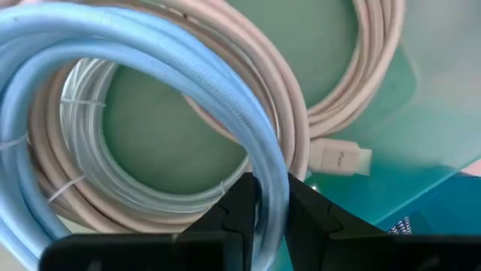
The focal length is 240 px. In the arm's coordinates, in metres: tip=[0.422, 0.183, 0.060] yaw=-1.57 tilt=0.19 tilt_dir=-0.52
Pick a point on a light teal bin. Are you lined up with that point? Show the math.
Light teal bin: pixel (418, 127)
Going straight down, the gripper lands at: (265, 180)
Gap right in the image ≈ 0.120 m
Gap up in the image ≈ 0.015 m
Image right, in the arm's axes = (cos(yaw), sin(yaw)) = (cos(-1.57), sin(-1.57)) = (0.001, -1.000)
Image up, in the arm's axes = (-sin(yaw), cos(yaw)) = (1.000, 0.001)
Move = gap right · image right + gap up · image up = 0.120 · (0.001, -1.000) + 0.015 · (1.000, 0.001) = (0.015, -0.120) m
New position = tip + move = (0.422, 0.183) + (0.015, -0.120) = (0.437, 0.063) m
Distance to move = √(0.015² + (-0.120)²) = 0.121 m
Lined up (within 0.02 m)? 0.121 ≥ 0.02, so no
